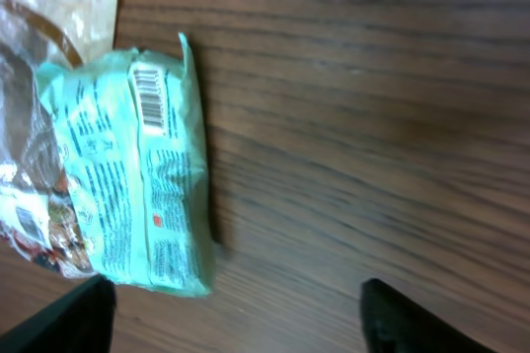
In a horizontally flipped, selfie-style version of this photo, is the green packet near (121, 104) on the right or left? right
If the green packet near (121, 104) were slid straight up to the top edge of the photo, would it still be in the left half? yes
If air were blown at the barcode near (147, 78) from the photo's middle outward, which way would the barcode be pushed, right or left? left
